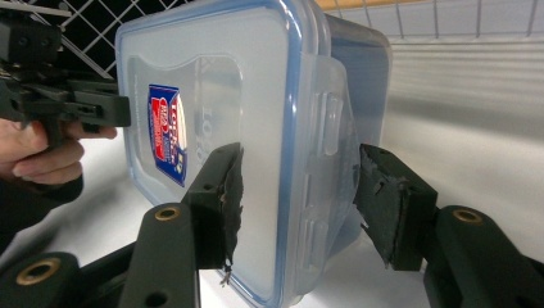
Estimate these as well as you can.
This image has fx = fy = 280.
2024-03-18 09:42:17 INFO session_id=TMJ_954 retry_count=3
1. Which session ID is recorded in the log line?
The session ID recorded is TMJ_954.
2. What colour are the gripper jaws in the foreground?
The gripper jaws are black.
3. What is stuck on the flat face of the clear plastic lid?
Label
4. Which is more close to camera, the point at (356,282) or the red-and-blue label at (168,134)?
the point at (356,282)
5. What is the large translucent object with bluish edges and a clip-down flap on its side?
A plastic storage container
